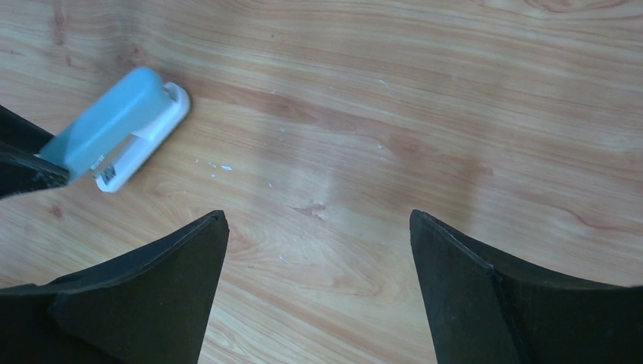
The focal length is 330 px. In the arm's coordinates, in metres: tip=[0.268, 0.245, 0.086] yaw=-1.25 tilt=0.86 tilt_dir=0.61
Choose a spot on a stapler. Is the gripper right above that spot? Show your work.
Stapler: at (105, 144)
Going straight down, the gripper lands at: (346, 200)
Gap right in the picture ~ -0.158 m
Gap up in the picture ~ 0.040 m
Picture right, in the arm's axes = (cos(yaw), sin(yaw)) = (cos(-1.25), sin(-1.25)) = (0.315, -0.949)
Picture up, in the arm's axes = (-sin(yaw), cos(yaw)) = (0.949, 0.315)
Move = gap right * picture right + gap up * picture up = -0.158 * (0.315, -0.949) + 0.040 * (0.949, 0.315) = (-0.012, 0.163) m
New position = tip + move = (0.268, 0.245) + (-0.012, 0.163) = (0.256, 0.408) m
Length of the move = sqrt((-0.012)**2 + 0.163**2) = 0.163 m
Lined up (within 0.02 m)? 0.163 >= 0.02, so no
